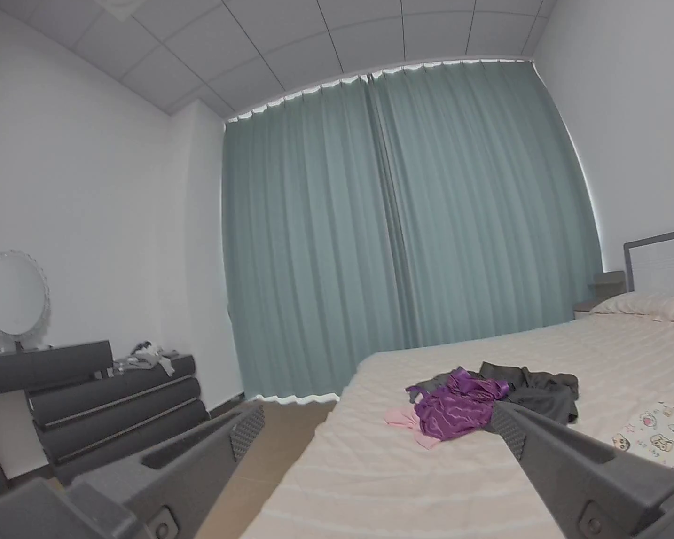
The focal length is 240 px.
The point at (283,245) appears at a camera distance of 2.10 m.
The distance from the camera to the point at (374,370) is 1.14 m.
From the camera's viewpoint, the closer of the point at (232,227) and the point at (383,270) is the point at (383,270).
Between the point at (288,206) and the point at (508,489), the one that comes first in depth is the point at (508,489).
